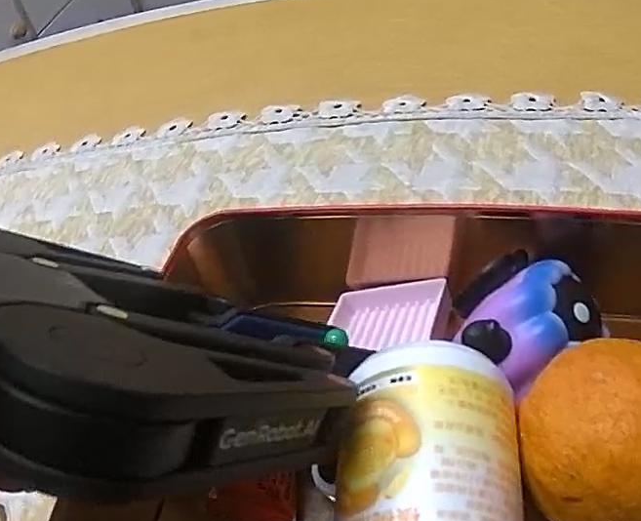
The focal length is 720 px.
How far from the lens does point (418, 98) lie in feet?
1.30

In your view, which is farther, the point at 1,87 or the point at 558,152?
the point at 1,87

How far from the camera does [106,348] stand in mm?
123

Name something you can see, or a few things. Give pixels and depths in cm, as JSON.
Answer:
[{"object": "orange", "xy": [624, 444], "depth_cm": 14.9}, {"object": "yellow-and-white bottle", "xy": [434, 507], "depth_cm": 12.9}]

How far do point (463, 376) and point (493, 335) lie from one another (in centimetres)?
3.7

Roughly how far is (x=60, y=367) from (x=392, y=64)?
358 millimetres

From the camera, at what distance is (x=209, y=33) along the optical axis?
1.752 feet

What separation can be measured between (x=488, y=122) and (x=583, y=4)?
0.491 ft

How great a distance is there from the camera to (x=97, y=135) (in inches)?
18.56

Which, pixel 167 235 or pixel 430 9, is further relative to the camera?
pixel 430 9

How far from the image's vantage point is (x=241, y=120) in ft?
1.40

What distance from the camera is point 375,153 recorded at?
1.212 ft

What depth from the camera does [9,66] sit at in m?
0.64

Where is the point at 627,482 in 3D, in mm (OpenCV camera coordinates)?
(69, 49, 148)

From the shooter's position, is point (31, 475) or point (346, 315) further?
point (346, 315)

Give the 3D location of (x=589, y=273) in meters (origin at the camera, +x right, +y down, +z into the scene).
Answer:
(0.090, 0.003, 0.234)

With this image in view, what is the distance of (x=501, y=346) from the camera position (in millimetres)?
197

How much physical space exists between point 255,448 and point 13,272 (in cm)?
6.3
